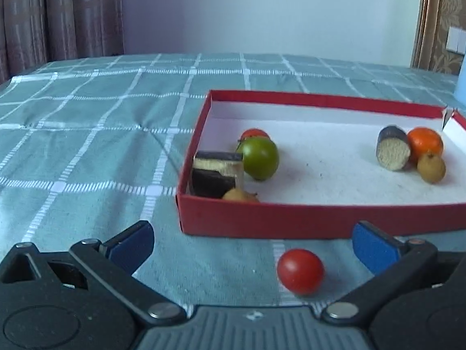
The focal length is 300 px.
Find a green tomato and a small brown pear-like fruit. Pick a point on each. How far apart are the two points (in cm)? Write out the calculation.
Green tomato: at (259, 151), depth ~ 23.7 cm
Small brown pear-like fruit: at (430, 166), depth ~ 24.9 cm
Offset in the image plane ~ 16.2 cm
Depth offset = 24.9 - 23.7 = 1.2 cm
Straight-line distance = sqrt(offset in the image plane**2 + depth offset**2) = sqrt(16.2**2 + 1.2**2) = 16.2 cm
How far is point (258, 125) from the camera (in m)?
0.335
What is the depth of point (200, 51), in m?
1.207
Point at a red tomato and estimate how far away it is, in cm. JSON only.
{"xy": [299, 269], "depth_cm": 15.2}
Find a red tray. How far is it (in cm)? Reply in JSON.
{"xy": [329, 183], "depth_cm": 25.0}
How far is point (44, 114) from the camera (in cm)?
33.6
